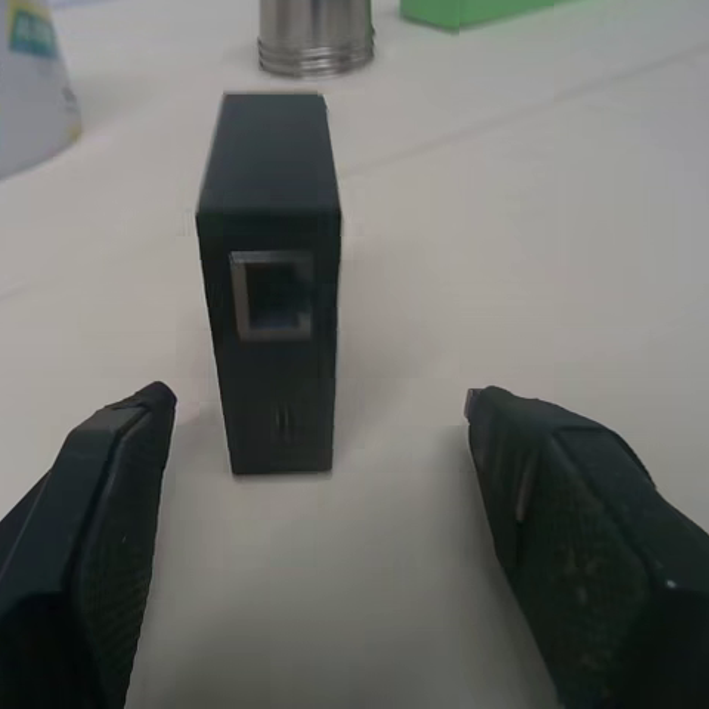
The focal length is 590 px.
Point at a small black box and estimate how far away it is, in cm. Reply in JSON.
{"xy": [268, 220], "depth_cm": 7.5}
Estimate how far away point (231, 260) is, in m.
0.079
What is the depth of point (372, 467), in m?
0.108
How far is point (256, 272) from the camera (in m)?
0.080
